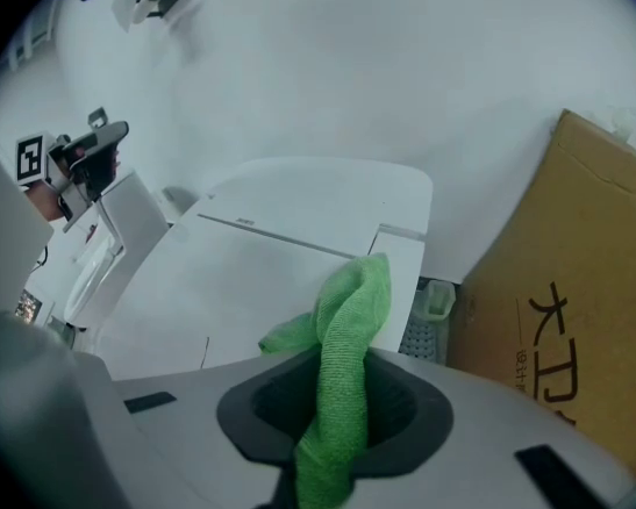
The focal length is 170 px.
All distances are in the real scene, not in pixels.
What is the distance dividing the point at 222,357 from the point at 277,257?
0.352 feet

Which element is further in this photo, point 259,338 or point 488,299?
point 488,299

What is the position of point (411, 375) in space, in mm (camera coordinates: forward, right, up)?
(62, 40, -54)

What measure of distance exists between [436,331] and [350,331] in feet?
1.934

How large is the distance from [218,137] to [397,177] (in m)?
0.581

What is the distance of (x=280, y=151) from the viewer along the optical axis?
444 mm

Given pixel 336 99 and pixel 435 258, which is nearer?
pixel 336 99

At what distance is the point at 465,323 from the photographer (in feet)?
1.281

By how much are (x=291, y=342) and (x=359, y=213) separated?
0.152 meters

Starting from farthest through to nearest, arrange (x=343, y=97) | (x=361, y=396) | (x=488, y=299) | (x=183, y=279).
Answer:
(x=488, y=299) → (x=343, y=97) → (x=183, y=279) → (x=361, y=396)

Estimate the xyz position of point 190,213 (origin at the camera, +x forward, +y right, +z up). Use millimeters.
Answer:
(301, -247, 79)

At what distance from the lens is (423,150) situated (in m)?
0.291

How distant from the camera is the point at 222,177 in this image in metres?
0.617

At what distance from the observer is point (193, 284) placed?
0.189 metres

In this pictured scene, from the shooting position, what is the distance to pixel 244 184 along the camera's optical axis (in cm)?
31.3

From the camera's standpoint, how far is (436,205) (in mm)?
363

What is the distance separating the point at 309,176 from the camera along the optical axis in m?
0.275

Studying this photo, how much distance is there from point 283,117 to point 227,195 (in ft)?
0.798

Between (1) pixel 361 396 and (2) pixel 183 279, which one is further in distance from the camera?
(2) pixel 183 279

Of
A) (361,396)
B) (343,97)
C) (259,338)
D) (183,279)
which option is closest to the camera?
(361,396)

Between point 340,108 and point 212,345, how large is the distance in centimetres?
43.7

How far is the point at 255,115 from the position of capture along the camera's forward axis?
0.385 metres

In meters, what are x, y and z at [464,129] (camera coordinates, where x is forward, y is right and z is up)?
(0.220, 0.263, 0.234)
